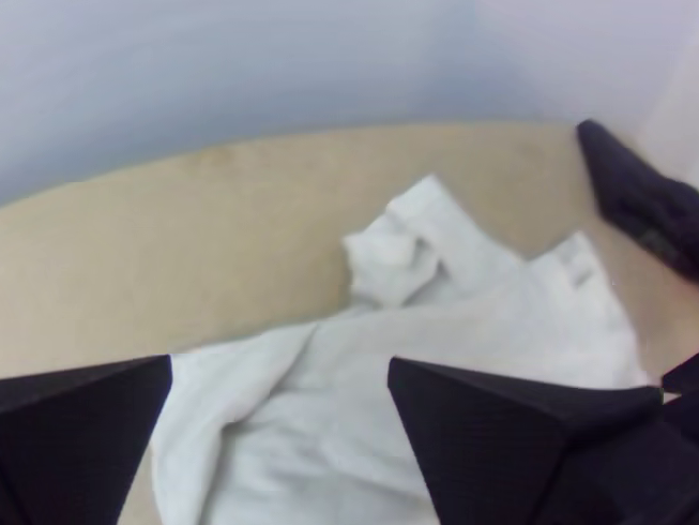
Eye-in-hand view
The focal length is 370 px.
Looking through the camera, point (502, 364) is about 21 cm away.
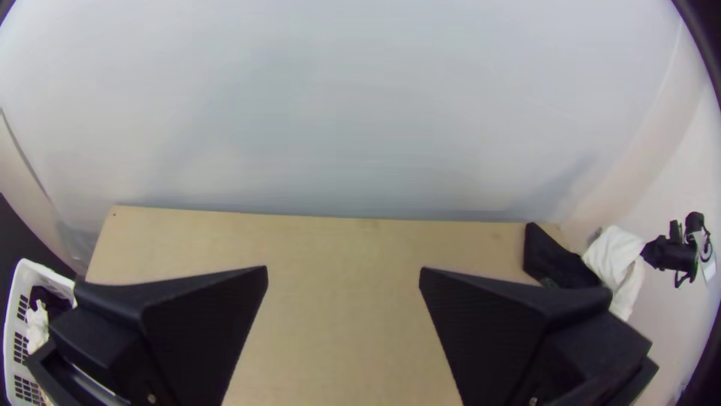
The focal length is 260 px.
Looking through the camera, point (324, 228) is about 48 cm away.
